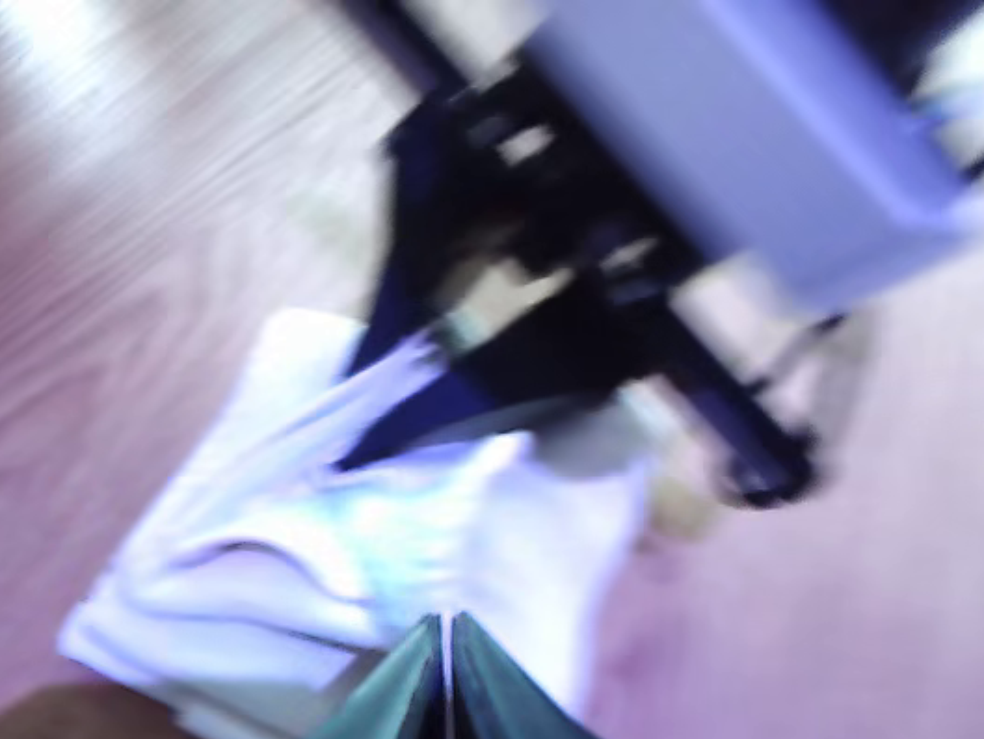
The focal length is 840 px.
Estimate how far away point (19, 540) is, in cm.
23.2
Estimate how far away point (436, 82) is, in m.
0.195
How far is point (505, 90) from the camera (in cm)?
18.0
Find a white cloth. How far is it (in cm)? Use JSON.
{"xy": [246, 605], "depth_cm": 20.4}
